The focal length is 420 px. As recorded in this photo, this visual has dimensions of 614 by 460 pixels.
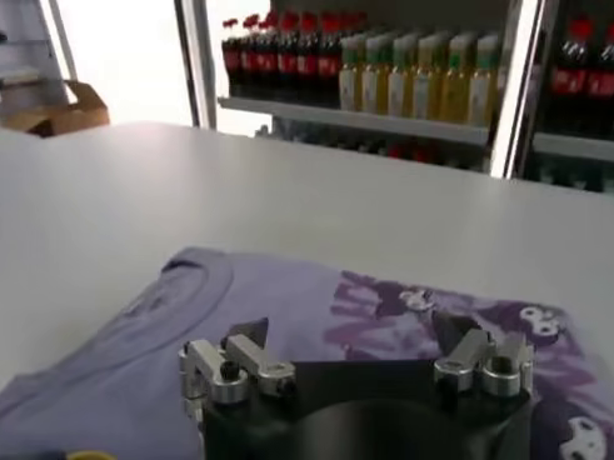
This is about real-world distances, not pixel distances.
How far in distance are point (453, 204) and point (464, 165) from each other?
0.809 m

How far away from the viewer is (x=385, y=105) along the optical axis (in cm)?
112.4

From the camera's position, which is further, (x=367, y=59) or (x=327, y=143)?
(x=327, y=143)

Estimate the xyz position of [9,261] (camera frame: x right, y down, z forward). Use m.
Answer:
(-0.273, 0.030, 0.405)

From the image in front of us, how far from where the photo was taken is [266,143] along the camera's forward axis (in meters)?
0.693

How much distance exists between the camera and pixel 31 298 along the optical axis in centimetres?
35.3

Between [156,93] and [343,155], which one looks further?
[156,93]

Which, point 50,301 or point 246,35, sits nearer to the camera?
point 50,301

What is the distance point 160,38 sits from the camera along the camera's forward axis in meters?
2.292

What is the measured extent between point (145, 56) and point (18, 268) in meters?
2.346

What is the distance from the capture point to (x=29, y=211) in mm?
502

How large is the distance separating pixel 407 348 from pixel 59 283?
29.5cm

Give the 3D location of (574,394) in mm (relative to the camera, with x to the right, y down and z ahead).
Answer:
(155, 95, 224)

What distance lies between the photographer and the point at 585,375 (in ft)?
0.775

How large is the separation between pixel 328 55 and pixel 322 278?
0.966 meters

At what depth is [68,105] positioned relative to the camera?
9.221 ft

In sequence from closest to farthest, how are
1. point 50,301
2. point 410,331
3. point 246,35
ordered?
1. point 410,331
2. point 50,301
3. point 246,35

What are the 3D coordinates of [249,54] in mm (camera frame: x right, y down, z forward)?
(-173, -536, 1289)

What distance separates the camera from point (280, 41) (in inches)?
48.00

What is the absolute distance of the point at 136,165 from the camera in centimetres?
62.2

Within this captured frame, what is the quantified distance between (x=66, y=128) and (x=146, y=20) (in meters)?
0.811

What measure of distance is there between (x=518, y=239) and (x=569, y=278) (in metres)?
0.068

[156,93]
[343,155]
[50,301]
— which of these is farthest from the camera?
[156,93]
